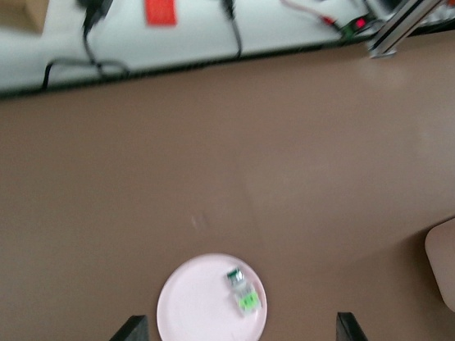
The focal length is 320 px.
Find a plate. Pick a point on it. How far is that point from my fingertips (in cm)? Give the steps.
Where the fingertips would meet: pixel (244, 320), depth ≈ 16.4 cm
Plate: pixel (205, 331), depth ≈ 54.3 cm
Ahead = object depth − fingertip depth = 54.3 − 16.4 = 37.9 cm
Right of the fingertips ≈ -9.2 cm
Down from the fingertips ≈ 16.3 cm
Distance = √(ahead² + right² + down²) = √(37.9² + (-9.2)² + 16.3²) = 42.3 cm
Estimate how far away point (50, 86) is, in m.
0.534
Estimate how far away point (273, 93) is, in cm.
65.2
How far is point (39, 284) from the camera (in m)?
0.487
